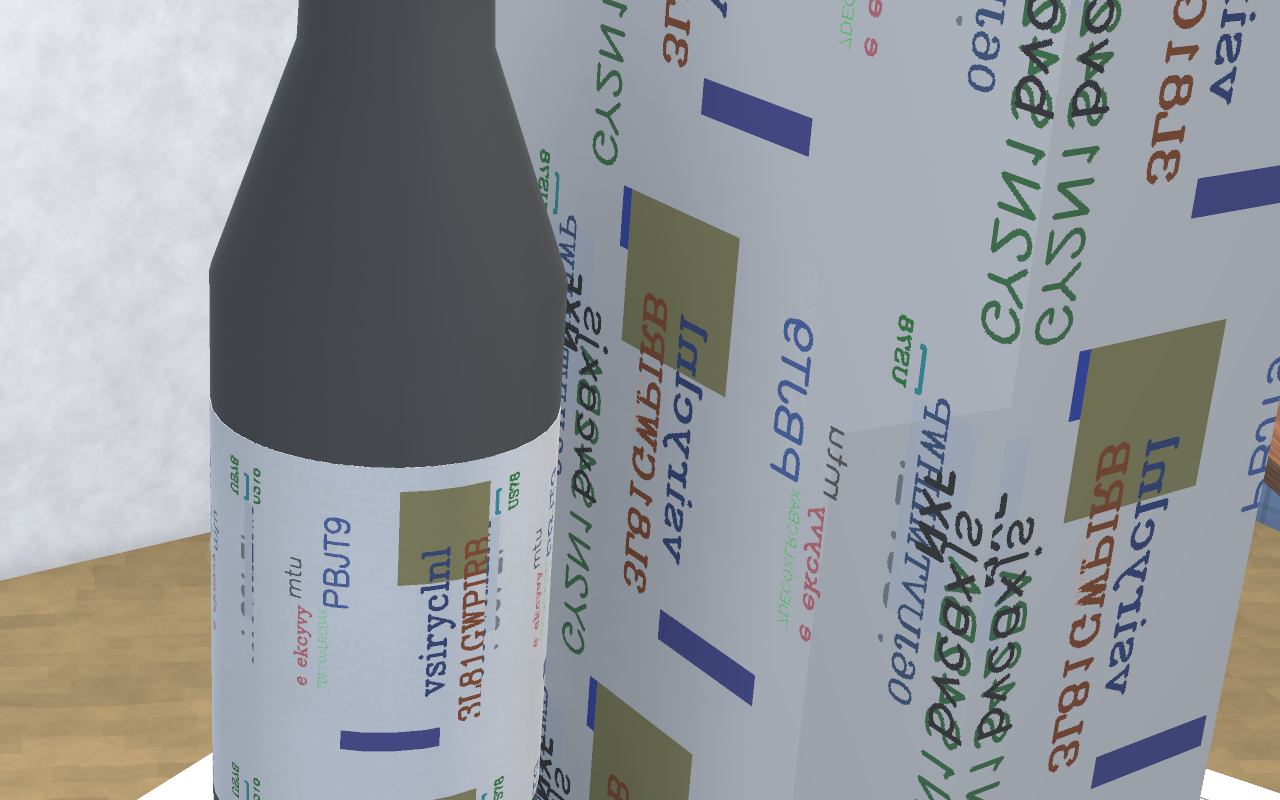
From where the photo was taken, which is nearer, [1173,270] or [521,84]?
[1173,270]

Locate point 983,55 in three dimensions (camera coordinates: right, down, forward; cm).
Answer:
(4.9, -4.9, 29.8)

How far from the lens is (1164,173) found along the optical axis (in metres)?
0.307

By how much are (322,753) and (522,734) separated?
0.122 feet

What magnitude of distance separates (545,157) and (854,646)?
0.372 feet

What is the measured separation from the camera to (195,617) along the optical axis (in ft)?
10.942

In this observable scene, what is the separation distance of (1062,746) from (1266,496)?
12.388ft

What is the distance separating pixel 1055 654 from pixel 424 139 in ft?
0.423

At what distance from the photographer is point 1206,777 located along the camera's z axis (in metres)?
0.483

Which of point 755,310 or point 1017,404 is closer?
point 1017,404

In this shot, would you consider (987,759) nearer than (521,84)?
Yes

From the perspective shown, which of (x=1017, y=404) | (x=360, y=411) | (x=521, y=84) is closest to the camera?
(x=1017, y=404)

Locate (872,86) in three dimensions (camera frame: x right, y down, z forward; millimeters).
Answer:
(35, -48, 318)

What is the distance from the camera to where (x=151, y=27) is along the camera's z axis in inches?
127.38

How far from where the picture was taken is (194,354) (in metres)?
3.481

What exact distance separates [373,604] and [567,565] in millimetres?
76

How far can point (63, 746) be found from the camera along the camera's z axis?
2.959m

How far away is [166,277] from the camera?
3400 mm

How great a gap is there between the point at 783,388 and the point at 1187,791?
105mm

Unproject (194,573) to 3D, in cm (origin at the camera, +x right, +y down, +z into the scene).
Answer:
(-74.2, 28.9, 347.4)

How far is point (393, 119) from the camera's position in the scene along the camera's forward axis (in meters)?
0.324

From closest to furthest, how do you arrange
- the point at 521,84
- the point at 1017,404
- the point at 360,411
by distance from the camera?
the point at 1017,404, the point at 360,411, the point at 521,84

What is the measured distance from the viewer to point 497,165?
333 millimetres
